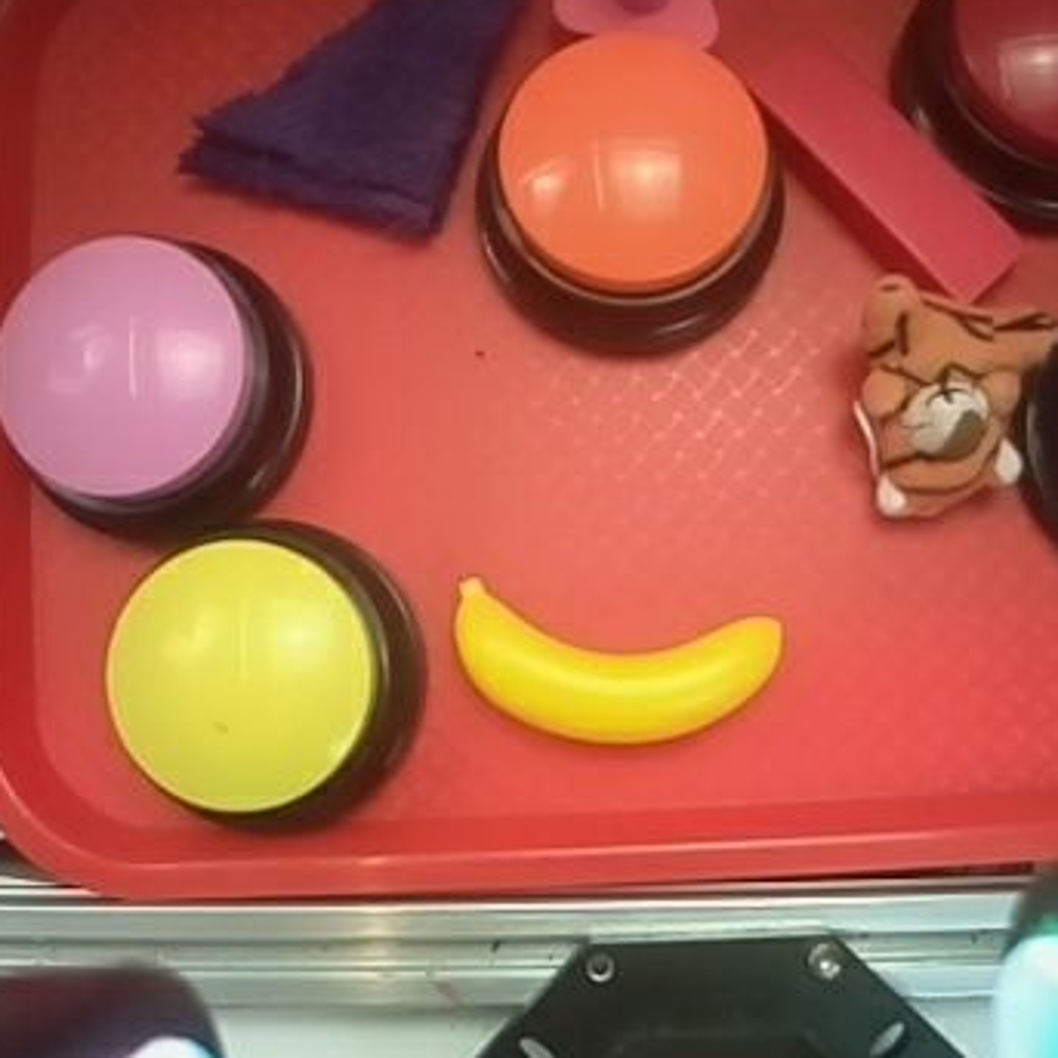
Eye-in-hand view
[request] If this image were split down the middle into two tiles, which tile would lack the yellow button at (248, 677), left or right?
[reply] right
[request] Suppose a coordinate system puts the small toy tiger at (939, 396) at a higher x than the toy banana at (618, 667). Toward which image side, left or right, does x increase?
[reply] right
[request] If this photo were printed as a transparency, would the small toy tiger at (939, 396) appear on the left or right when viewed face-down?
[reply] left
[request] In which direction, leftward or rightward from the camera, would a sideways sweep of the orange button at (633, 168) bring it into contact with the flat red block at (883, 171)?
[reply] rightward
